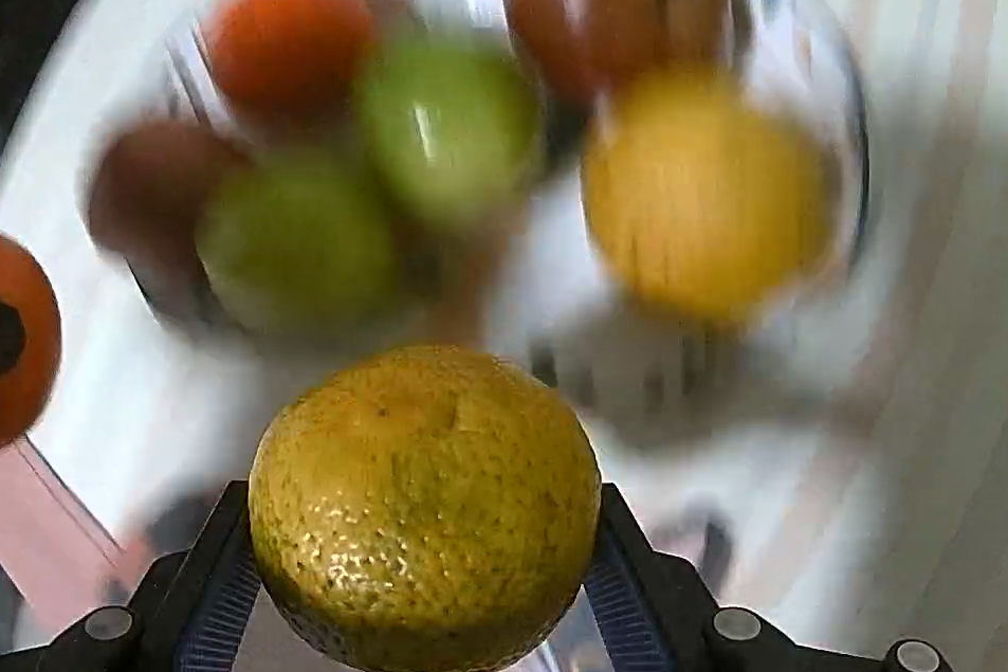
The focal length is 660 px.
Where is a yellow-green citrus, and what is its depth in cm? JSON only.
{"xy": [424, 509], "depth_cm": 7.8}
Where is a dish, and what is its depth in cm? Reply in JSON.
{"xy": [842, 85], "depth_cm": 15.4}
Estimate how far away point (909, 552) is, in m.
0.139
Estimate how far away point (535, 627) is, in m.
0.083
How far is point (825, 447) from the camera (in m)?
0.156
